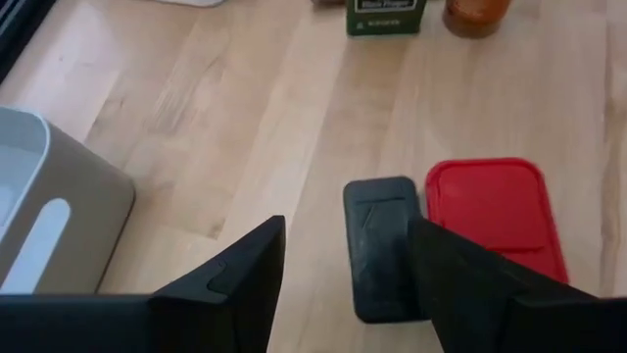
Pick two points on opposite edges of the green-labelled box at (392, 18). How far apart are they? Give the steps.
Real span ~ 5.5 cm
Endpoints: (347, 18), (420, 18)
Apparent span = 420 - 347 = 73 px
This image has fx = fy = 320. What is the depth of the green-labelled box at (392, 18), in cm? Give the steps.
Distance = focal length * real span / apparent span = 320 * 5.5 / 73 = 24.1 cm
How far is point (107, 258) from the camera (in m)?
0.22
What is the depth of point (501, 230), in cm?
12.2
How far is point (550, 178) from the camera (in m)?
0.21
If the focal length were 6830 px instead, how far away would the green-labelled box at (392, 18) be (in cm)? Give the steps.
Distance = focal length * real span / apparent span = 6830 * 5.5 / 73 = 514.6 cm
